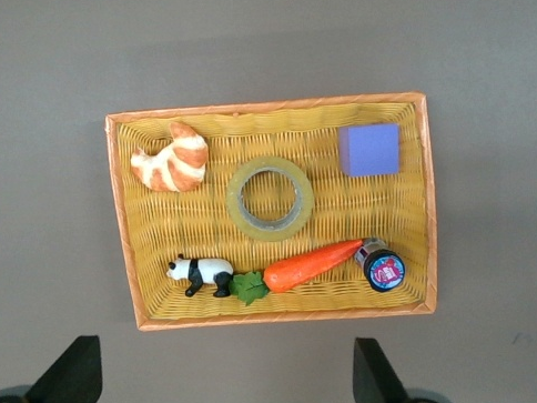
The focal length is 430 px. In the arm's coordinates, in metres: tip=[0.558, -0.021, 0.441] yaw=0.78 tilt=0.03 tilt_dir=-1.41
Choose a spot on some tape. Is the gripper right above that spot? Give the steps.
Tape: pixel (266, 230)
Going straight down, the gripper lands at: (252, 210)
Offset right in the picture ~ 0.019 m
Offset up in the picture ~ -0.020 m
Picture right, in the arm's axes = (cos(yaw), sin(yaw)) = (cos(0.78), sin(0.78)) = (0.711, 0.703)
Picture up, in the arm's axes = (-sin(yaw), cos(yaw)) = (-0.703, 0.711)
Move = offset right * picture right + offset up * picture up = 0.019 * (0.711, 0.703) + (-0.020) * (-0.703, 0.711) = (0.028, -0.001) m
New position = tip + move = (0.558, -0.021) + (0.028, -0.001) = (0.586, -0.022) m
Length of the move = sqrt(0.028**2 + (-0.001)**2) = 0.028 m
Lined up (within 0.02 m)? 0.028 >= 0.02, so no
